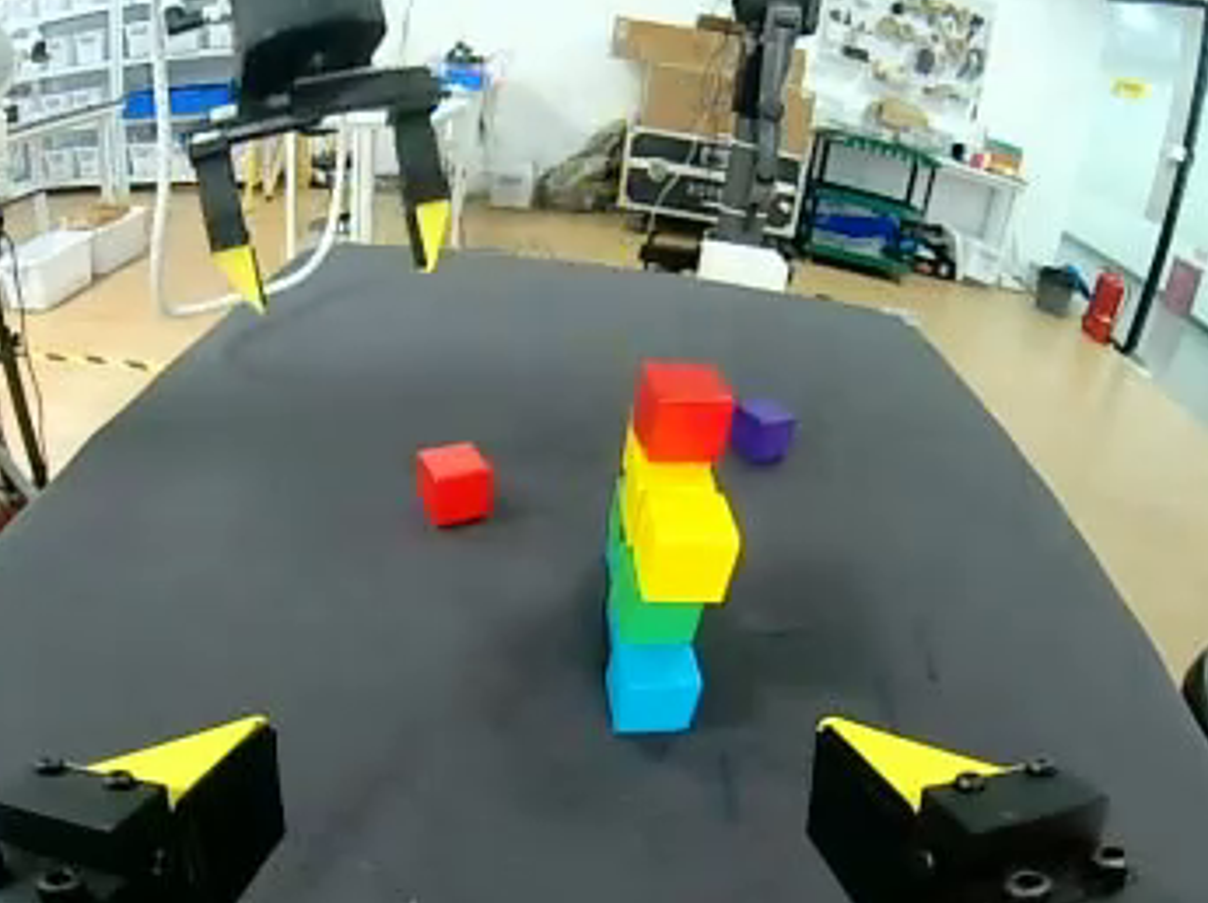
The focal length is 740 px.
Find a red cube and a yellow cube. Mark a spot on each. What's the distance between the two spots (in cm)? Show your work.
Red cube: pixel (684, 400), depth ~ 27.3 cm
Yellow cube: pixel (684, 540), depth ~ 25.2 cm
Offset in the image plane ~ 5.0 cm
Depth offset = 27.3 - 25.2 = 2.1 cm
Distance = sqrt(offset in the image plane**2 + depth offset**2) = sqrt(5.0**2 + 2.1**2) = 5.4 cm
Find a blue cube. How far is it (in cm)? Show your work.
Location: (656, 687)
Edge pixels: (607, 689), (698, 689)
Span in the image = 698 - 607 = 91 px
True span ~ 3.5 cm
Depth = focal length * true span / span in the image = 740 * 3.5 / 91 = 28.5 cm
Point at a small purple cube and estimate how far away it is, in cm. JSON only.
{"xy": [765, 428], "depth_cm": 46.0}
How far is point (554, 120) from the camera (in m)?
4.039
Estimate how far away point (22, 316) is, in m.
2.331
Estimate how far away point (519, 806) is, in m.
0.249
